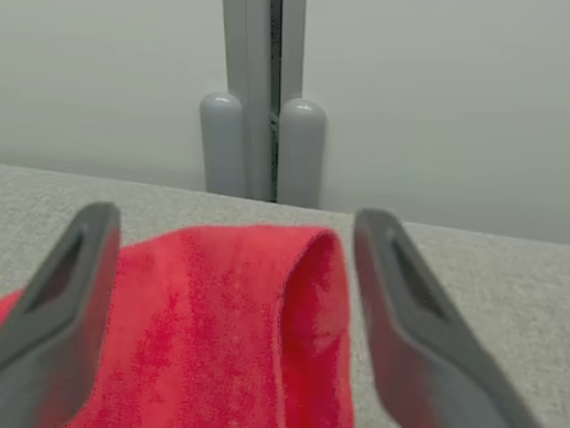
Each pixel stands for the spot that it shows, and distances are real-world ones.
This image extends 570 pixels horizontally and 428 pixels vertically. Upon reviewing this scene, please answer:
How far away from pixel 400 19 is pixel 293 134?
0.135 meters

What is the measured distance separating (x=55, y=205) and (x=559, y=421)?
0.721ft

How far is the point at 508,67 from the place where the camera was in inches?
19.62

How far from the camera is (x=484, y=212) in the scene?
23.57 inches

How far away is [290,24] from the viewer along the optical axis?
513 mm

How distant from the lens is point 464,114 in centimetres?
53.5

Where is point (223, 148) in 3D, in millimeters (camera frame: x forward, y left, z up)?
(588, 56, 60)

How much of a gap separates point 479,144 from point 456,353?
496 millimetres

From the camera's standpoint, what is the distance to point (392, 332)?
0.283ft

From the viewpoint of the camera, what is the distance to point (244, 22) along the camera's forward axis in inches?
20.38

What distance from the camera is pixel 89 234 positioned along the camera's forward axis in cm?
9.7

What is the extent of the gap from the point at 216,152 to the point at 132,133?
8.8 centimetres

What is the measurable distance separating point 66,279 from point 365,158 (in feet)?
1.676

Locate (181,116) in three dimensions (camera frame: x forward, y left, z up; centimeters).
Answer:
(59.0, 9.4, 9.0)

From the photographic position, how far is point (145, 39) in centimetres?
54.1

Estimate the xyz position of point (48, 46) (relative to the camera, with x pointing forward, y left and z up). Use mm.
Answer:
(565, 210, 150)

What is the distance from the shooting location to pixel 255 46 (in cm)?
53.6
